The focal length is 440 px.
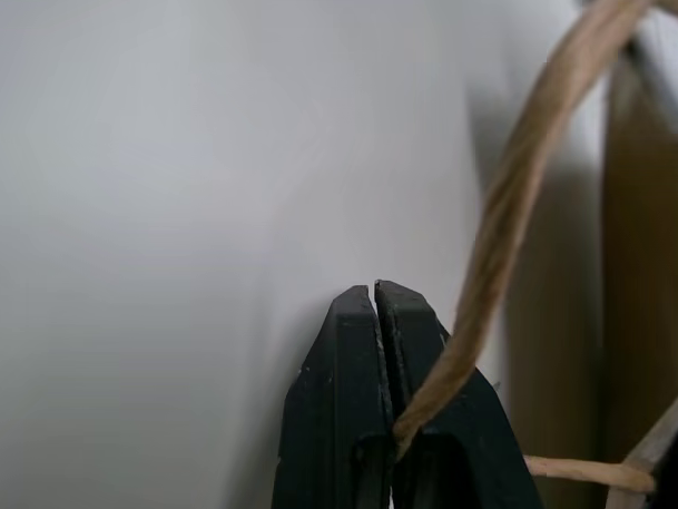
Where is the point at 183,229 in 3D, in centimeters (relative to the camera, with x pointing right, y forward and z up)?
(-3.0, 8.4, 0.5)

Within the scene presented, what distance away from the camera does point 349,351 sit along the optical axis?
0.227 ft

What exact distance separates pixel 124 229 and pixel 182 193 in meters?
0.013

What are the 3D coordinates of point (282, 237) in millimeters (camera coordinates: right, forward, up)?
(-13, 97, 4)

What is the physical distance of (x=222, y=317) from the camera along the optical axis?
0.085m

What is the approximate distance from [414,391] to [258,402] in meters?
0.037

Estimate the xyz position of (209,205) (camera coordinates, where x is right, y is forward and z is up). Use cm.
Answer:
(-2.6, 8.8, 1.0)

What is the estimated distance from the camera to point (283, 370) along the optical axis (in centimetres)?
9.0

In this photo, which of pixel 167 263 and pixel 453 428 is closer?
pixel 453 428

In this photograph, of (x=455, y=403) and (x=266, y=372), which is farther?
(x=266, y=372)

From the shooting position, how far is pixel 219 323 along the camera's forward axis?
8.5cm

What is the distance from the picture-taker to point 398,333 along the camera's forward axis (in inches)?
2.80

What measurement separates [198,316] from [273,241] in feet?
0.076

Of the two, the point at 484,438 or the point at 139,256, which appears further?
the point at 139,256

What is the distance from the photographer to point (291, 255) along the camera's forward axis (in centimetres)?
9.7

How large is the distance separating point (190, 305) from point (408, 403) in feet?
0.147

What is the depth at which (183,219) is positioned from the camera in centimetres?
8.5

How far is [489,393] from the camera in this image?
0.207 ft

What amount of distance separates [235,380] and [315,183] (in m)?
0.049

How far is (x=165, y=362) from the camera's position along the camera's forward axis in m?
0.078
